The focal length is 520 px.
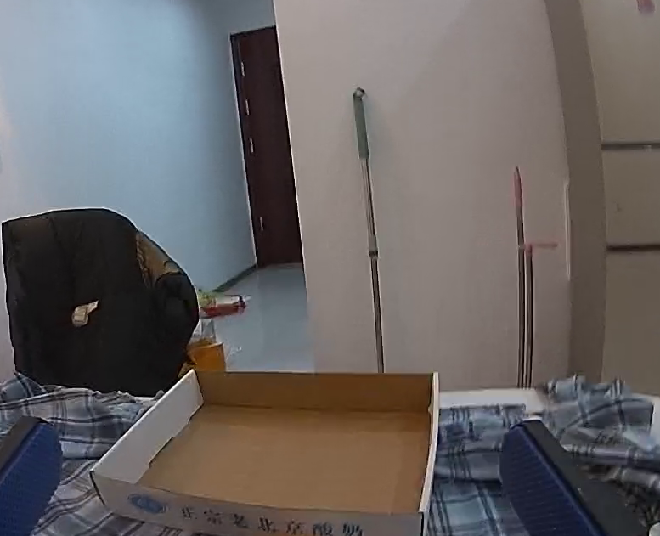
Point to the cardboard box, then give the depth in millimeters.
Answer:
(279, 460), 410 millimeters

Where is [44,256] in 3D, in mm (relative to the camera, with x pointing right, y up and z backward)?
(-883, 36, -1454)

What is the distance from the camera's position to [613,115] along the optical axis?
109.2 cm

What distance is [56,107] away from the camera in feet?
7.379

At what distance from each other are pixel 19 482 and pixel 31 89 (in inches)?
100.66

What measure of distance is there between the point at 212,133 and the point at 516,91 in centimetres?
294.2

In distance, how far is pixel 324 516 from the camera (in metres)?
0.293

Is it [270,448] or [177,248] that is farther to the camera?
[177,248]

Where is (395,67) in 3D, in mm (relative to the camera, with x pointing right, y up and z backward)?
(228, 666, -1649)

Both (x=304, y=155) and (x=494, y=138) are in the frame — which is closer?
(x=494, y=138)

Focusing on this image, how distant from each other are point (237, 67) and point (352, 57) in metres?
3.094

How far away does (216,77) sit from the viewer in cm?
412.0

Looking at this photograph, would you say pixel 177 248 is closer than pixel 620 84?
No

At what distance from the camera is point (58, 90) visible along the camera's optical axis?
2256 mm

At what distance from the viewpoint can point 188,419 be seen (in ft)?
1.562

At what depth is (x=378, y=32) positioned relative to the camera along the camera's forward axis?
5.364 feet

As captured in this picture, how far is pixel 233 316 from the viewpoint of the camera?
340.0 cm

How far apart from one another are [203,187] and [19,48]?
197.0 centimetres
